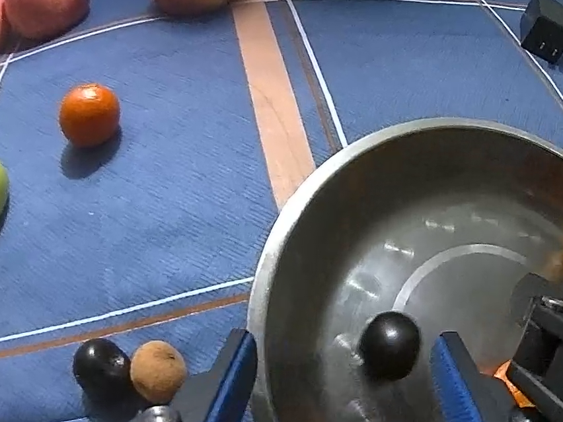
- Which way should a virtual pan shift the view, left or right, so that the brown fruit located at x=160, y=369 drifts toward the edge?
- right
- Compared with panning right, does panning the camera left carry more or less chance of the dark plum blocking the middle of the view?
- less
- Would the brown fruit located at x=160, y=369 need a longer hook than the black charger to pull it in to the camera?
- no
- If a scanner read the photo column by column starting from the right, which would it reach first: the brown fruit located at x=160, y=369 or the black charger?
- the black charger
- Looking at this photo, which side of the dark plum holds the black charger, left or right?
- right
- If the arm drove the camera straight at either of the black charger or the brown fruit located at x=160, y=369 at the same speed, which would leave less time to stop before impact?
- the brown fruit
